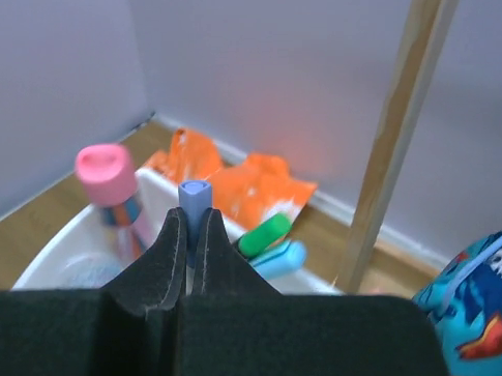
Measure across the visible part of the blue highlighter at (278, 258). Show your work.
Real size ~ 1.9 cm
Edge pixels: (273, 247), (286, 273)
Size in the image = sqrt((286 - 273)**2 + (273 - 247)**2) = 29 px
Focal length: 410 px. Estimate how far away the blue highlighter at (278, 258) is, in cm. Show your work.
Depth = focal length * real size / size in the image = 410 * 1.9 / 29 = 26.9 cm
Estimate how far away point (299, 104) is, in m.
0.65
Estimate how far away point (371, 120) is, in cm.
57.4
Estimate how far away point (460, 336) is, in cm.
21.5
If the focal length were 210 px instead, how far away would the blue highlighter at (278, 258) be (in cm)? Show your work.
Depth = focal length * real size / size in the image = 210 * 1.9 / 29 = 13.8 cm
